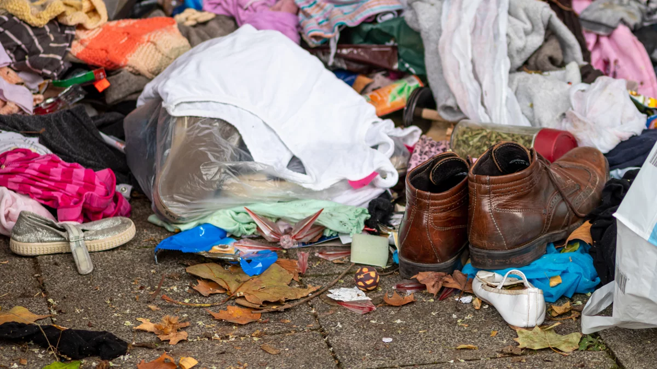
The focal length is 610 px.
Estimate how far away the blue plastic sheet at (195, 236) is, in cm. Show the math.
Edge pixels: (155, 252), (222, 229)
True span ~ 30.4 cm
Span in pixels = sqrt((222 - 155)**2 + (252 - 229)**2) = 71 px
Distance from the camera = focal length * true span / span in pixels = 610 * 30.4 / 71 = 261.2 cm
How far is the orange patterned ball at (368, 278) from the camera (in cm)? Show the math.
Edge pixels: (354, 278), (379, 278)
True span ~ 9.6 cm
Span in pixels = 379 - 354 = 25 px
Distance from the camera = focal length * true span / span in pixels = 610 * 9.6 / 25 = 234.2 cm
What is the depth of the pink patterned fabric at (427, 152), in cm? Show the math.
Edge pixels: (407, 165), (449, 143)
True span ~ 25.3 cm
Span in pixels = sqrt((449 - 407)**2 + (165 - 143)**2) = 47 px
Distance from the camera = focal length * true span / span in pixels = 610 * 25.3 / 47 = 328.4 cm
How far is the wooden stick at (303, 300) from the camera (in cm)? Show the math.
Edge pixels: (259, 312), (355, 264)
True span ~ 38.7 cm
Span in pixels = sqrt((355 - 259)**2 + (312 - 264)**2) = 107 px
Distance from the camera = focal length * true span / span in pixels = 610 * 38.7 / 107 = 220.6 cm
